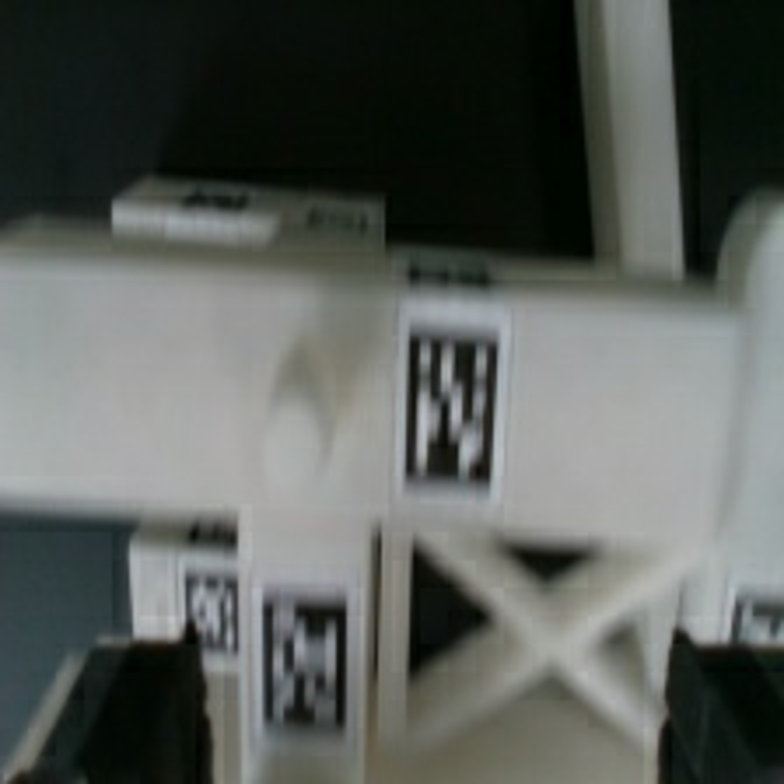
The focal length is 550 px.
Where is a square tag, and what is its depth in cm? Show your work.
Pixel: (453, 365)
Edges: (397, 397), (505, 402)
Apparent span = sqrt((505 - 397)**2 + (402 - 397)**2) = 108 px
Physical span ~ 2.4 cm
Distance from the camera = focal length * physical span / apparent span = 550 * 2.4 / 108 = 12.2 cm
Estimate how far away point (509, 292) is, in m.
0.120
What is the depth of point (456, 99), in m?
0.208
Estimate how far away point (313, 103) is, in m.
0.209
